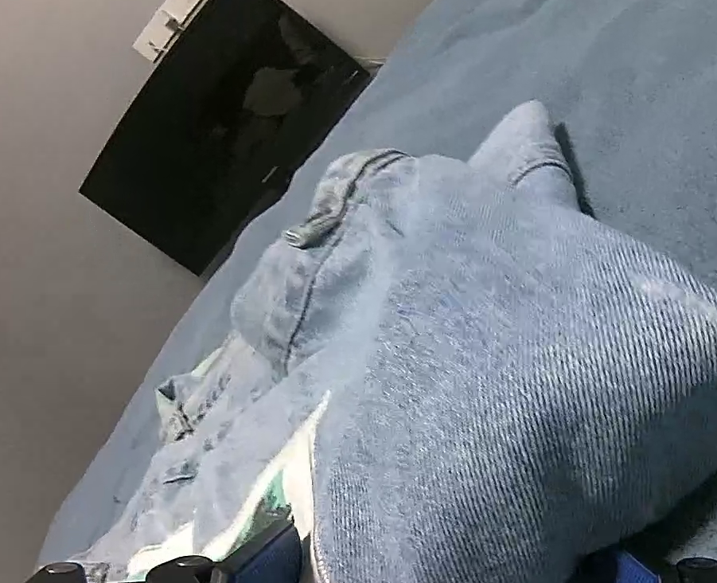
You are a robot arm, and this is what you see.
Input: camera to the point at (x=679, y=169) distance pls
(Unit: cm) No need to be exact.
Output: Roughly 18 cm
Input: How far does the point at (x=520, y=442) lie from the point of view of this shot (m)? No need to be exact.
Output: Roughly 0.11 m
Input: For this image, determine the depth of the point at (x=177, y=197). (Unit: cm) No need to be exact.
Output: Roughly 168 cm
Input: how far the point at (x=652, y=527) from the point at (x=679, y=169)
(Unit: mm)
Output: Roughly 129 mm
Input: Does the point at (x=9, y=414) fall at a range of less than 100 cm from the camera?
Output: No
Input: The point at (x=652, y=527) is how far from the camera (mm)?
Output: Roughly 107 mm
